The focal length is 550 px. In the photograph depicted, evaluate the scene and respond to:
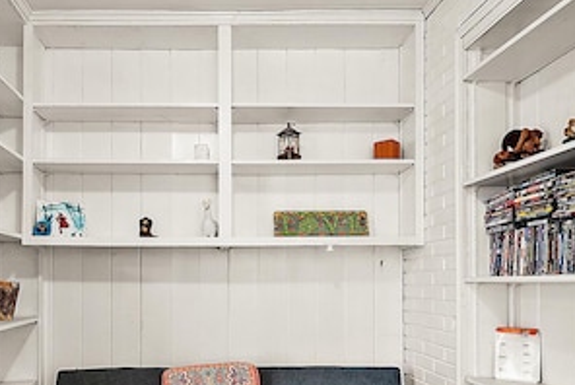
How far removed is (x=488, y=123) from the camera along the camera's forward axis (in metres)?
2.54

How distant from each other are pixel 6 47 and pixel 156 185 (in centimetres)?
105

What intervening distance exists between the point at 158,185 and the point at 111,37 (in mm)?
781

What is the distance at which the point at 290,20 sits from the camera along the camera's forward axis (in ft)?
9.26

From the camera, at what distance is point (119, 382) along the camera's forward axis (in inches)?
100

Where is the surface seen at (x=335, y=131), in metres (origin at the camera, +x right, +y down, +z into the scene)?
(0.23, -0.31, 3.08)

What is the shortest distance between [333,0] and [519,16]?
835 mm

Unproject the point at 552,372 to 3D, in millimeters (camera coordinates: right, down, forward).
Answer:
(1015, 714, 2220)

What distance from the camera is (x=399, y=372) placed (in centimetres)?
280

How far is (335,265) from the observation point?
2963 millimetres

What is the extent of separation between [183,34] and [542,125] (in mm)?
1692

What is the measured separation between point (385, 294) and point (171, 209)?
124 centimetres

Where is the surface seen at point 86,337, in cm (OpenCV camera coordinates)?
(-108, 77, 271)

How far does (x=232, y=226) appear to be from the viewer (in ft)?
9.10

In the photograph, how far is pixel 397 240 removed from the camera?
2.77 metres

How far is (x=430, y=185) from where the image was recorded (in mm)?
2792

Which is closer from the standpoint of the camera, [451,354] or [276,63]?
[451,354]

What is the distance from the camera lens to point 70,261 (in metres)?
2.76

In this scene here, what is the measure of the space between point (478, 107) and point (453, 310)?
87 cm

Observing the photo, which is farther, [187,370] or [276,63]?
[276,63]
